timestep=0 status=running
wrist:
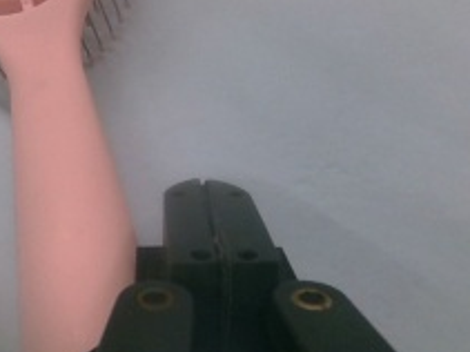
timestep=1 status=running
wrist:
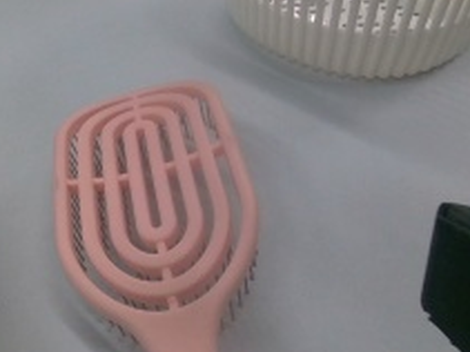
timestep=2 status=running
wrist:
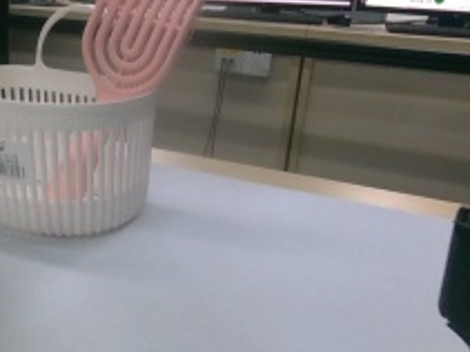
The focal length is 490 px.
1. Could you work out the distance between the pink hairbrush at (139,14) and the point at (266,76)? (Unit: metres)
1.180 meters.
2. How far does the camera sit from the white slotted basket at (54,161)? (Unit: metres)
0.307 meters.
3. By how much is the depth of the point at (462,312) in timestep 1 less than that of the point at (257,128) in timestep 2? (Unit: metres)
1.485 meters.
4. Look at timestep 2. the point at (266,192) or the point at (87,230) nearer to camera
The point at (87,230).
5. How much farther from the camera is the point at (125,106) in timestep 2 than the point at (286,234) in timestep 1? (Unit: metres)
0.112 meters.
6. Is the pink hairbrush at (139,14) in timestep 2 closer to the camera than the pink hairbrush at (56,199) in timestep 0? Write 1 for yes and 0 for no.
0
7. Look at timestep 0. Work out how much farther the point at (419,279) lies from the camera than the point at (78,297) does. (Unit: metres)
0.043 meters.
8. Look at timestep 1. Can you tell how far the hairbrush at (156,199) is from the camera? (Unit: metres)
0.176 meters.
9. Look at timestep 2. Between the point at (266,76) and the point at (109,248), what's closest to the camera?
The point at (109,248).
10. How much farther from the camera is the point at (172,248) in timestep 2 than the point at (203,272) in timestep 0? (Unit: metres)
0.259 meters.
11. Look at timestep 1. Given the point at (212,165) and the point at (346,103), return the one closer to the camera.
The point at (212,165).
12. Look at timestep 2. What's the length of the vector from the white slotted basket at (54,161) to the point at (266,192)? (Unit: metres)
0.204 meters.
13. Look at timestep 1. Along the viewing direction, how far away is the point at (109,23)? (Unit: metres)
0.315 meters.
